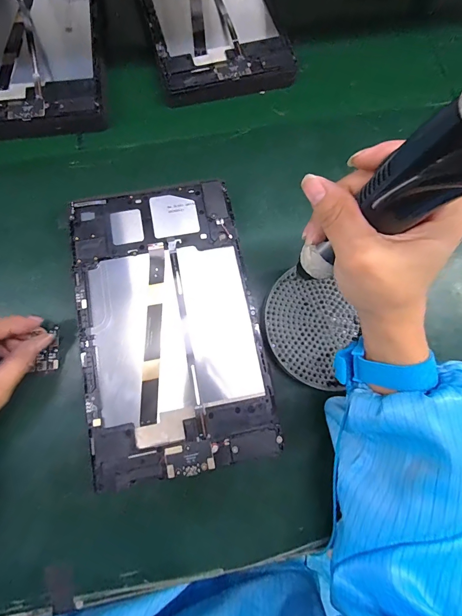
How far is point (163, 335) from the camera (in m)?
0.276
